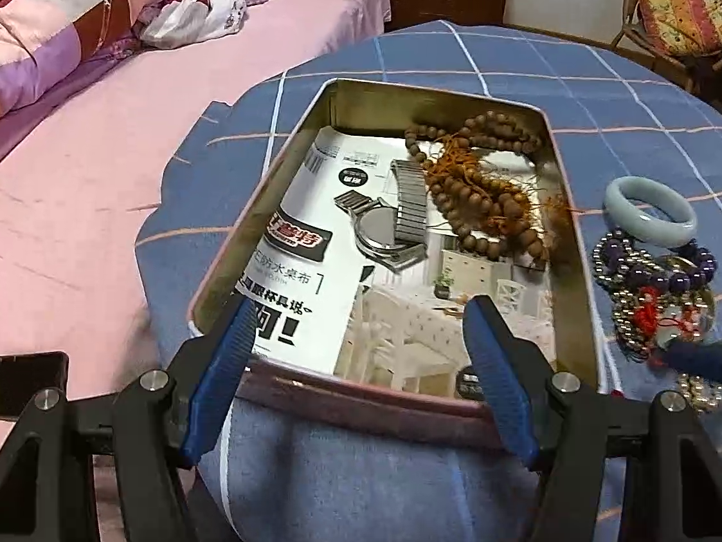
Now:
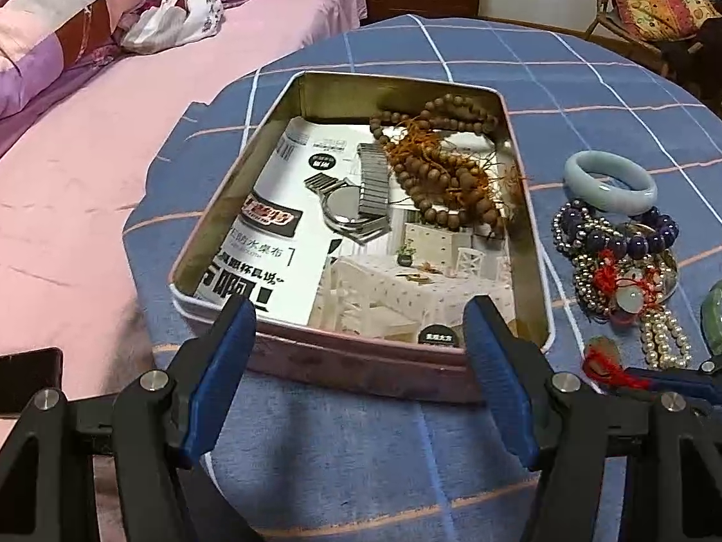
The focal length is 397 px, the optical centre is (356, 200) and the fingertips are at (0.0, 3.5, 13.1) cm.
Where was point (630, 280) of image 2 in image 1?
[671, 320]
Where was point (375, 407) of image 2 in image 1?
[407, 454]
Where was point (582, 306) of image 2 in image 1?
[621, 344]
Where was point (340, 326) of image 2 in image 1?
[372, 364]
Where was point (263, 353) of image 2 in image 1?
[290, 395]
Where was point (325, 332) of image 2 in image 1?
[356, 374]
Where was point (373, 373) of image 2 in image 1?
[406, 417]
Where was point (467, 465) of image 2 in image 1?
[502, 515]
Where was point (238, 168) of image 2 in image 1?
[267, 183]
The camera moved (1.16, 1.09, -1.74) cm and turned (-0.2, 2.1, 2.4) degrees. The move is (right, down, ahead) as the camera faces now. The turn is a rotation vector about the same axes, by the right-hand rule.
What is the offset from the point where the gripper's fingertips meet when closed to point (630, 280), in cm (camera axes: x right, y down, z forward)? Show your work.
Same point in image 1: (671, 320)
Lens distortion: too large to triangulate
Depth by eye ≈ 17.1 cm
Right of the camera ≈ 14.5 cm
Down from the camera ≈ 4.3 cm
From the fingertips = (right, down, depth) − fingertips = (14.5, 4.3, 17.1) − (0.0, 3.5, 13.1) = (14.5, 0.8, 4.0) cm
Between the fingers? no
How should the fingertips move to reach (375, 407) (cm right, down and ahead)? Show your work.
Same point in image 1: (407, 454)
Lens distortion: too large to triangulate
Depth by eye ≈ 14.9 cm
Right of the camera ≈ 0.8 cm
Down from the camera ≈ 8.6 cm
From the fingertips = (right, down, depth) − fingertips = (0.8, 8.6, 14.9) − (0.0, 3.5, 13.1) = (0.8, 5.1, 1.8) cm
Between the fingers? no
